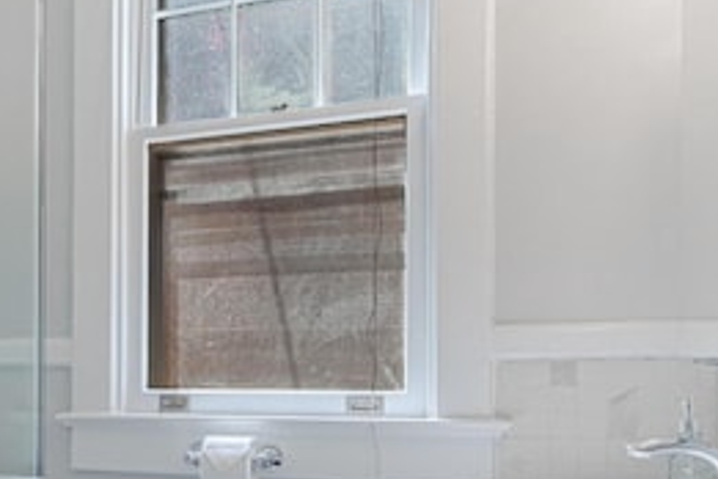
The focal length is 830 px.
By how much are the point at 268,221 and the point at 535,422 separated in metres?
0.67

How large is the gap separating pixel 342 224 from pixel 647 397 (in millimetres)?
653

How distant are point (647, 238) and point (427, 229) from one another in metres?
0.38

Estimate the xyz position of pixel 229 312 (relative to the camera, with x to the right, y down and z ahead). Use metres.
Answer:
(-0.28, 0.16, 1.78)

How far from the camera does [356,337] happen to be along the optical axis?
68.4 inches

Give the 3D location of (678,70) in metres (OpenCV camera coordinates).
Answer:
(0.53, -0.28, 1.68)

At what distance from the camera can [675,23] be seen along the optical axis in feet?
5.57

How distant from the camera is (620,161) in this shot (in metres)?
1.68

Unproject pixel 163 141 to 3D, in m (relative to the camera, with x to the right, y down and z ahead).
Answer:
(-0.44, -0.22, 1.85)

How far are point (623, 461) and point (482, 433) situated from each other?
0.82 ft

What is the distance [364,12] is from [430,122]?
11.5 inches

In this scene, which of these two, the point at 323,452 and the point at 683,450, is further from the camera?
the point at 323,452

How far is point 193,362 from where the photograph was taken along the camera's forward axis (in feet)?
5.82

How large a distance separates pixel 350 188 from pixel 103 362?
2.11 feet

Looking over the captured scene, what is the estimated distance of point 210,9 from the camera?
1910 millimetres

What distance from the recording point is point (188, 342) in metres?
1.78

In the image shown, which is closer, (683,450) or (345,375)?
(683,450)

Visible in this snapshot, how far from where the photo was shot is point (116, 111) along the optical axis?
6.06ft

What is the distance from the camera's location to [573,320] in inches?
65.0

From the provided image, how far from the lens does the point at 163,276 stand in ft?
5.98
